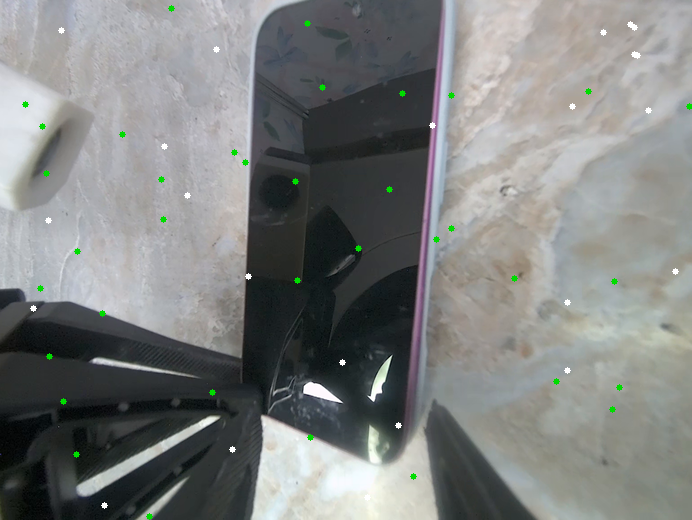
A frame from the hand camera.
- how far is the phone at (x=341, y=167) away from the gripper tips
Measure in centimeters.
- 7.9 cm
